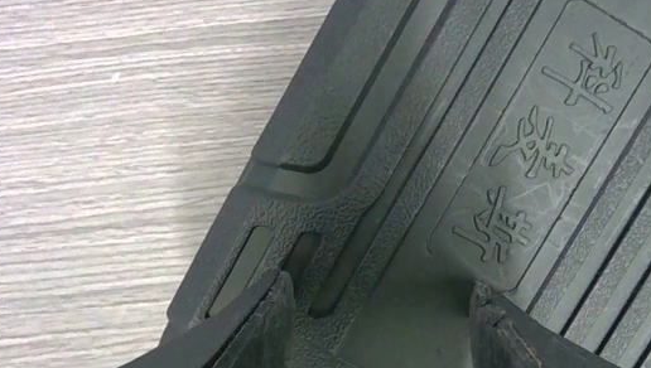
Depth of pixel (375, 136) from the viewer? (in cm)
14.6 cm
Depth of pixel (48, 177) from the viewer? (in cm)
22.3 cm
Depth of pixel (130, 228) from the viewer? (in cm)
22.1 cm
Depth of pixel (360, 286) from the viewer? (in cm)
14.8 cm
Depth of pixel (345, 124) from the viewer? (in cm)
14.6 cm
